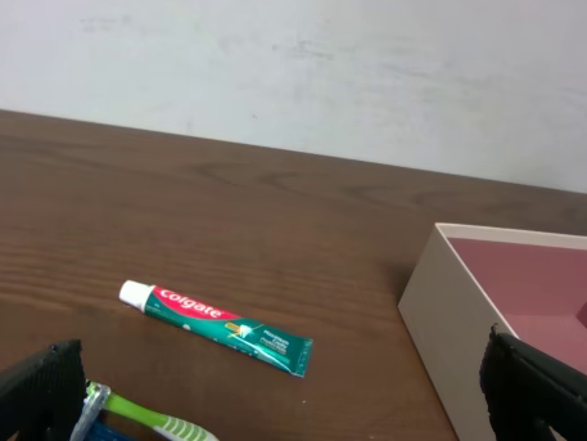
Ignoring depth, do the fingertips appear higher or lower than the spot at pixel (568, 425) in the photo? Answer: Higher.
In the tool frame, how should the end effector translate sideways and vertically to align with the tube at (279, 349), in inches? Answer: 0.1 in to the right, 5.8 in down.
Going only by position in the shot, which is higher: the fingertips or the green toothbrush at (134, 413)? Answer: The fingertips.
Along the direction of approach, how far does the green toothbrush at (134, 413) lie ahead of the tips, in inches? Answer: 3.7 in.
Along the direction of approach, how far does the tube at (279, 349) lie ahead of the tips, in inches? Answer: 6.0 in.
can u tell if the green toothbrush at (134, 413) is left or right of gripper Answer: left
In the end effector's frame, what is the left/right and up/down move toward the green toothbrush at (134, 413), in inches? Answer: 3.2 in to the left, 5.5 in down.
